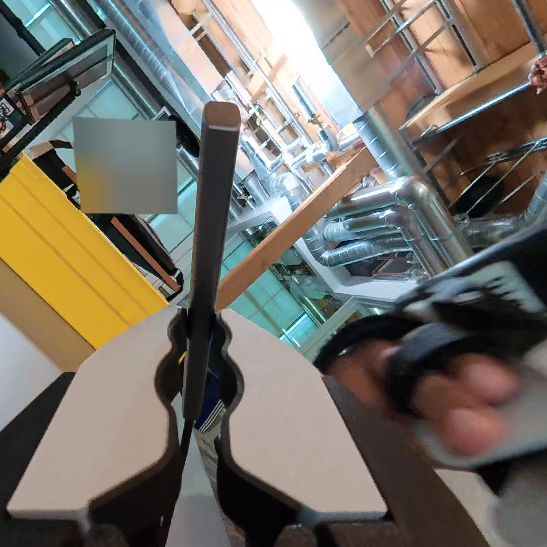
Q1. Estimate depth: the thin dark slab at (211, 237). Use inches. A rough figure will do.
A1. around 4 inches

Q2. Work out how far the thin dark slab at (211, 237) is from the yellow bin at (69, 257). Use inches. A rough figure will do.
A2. around 14 inches

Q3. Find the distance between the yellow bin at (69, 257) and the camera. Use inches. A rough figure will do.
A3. around 16 inches

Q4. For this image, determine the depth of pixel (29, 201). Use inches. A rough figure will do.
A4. around 15 inches

